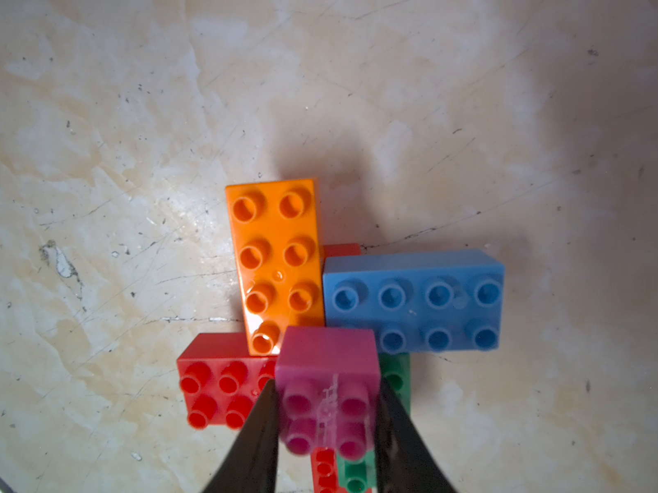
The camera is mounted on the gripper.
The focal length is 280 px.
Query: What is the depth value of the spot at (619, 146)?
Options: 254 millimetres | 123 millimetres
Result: 123 millimetres
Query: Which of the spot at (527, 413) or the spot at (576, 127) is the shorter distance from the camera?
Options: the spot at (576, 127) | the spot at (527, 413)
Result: the spot at (576, 127)
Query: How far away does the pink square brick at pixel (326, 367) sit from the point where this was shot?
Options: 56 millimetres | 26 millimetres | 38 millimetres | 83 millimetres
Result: 83 millimetres
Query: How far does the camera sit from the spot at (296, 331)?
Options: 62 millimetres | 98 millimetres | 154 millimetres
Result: 98 millimetres
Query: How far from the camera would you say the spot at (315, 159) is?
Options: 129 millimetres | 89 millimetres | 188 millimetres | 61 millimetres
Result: 129 millimetres
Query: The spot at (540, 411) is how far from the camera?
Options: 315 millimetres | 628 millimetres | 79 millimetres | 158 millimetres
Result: 158 millimetres
